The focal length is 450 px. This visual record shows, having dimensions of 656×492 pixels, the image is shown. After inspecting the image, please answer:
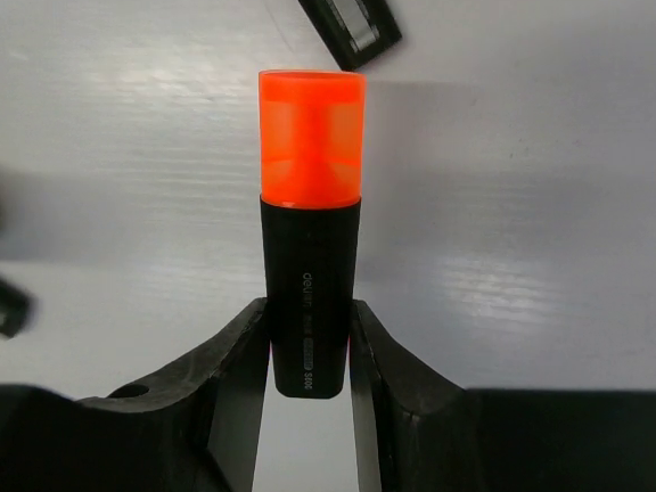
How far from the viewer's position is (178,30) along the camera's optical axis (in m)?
0.17

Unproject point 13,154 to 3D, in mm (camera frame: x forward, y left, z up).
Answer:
(194, 138, 40)

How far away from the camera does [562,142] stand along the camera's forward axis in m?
0.17

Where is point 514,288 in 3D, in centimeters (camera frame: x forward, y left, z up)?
(18.5, -7.8, -1.8)

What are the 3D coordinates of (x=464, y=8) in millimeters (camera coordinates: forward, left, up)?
(155, -47, 82)

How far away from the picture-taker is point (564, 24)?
153 mm

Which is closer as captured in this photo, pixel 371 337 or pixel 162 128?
pixel 371 337

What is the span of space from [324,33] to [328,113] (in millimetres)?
66

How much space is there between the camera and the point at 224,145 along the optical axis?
0.18 m

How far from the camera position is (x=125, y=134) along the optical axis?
0.18 m

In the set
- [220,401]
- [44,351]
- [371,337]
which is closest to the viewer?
[220,401]

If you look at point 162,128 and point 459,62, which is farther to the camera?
point 162,128

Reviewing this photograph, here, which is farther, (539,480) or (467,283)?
(467,283)

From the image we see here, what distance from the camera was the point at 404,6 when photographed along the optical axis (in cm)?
15.7

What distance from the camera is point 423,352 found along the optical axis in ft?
0.66

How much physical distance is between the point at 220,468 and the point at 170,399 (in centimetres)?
1.9

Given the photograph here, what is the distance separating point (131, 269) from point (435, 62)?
0.16 metres

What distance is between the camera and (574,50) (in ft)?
0.51

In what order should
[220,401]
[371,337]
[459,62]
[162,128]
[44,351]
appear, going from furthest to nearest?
[44,351]
[162,128]
[459,62]
[371,337]
[220,401]

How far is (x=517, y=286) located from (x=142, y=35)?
179 mm

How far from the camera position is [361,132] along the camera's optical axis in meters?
0.11

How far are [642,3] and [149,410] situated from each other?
18.7 centimetres

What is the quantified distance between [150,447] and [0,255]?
0.698 ft
